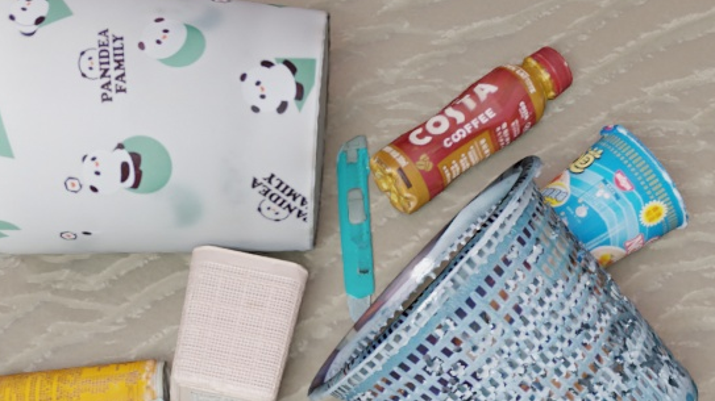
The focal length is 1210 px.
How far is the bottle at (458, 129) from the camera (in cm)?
97.9
